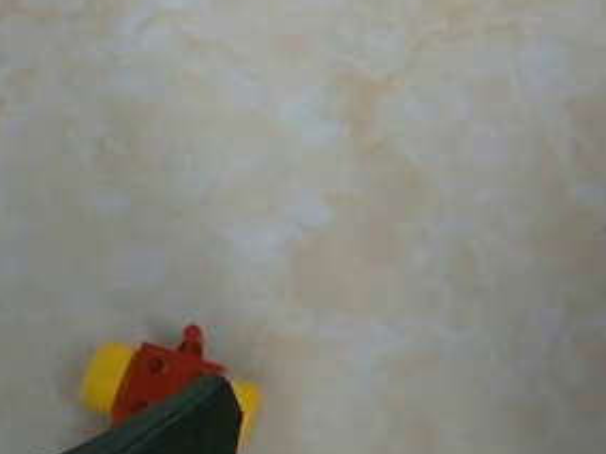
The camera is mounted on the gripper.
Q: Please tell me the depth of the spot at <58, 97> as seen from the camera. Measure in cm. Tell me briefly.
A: I'd estimate 41.7 centimetres.
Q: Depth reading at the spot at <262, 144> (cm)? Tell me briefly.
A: It's 41.4 centimetres away.
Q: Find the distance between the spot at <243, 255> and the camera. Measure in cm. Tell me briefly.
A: Somewhere near 40.2 centimetres.
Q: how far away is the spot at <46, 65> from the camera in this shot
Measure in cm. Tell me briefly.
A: It's roughly 42.1 centimetres from the lens.
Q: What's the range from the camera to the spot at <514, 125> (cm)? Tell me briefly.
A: That's 42.0 centimetres.
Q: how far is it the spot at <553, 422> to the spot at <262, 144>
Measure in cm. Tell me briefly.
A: ~17.4 centimetres
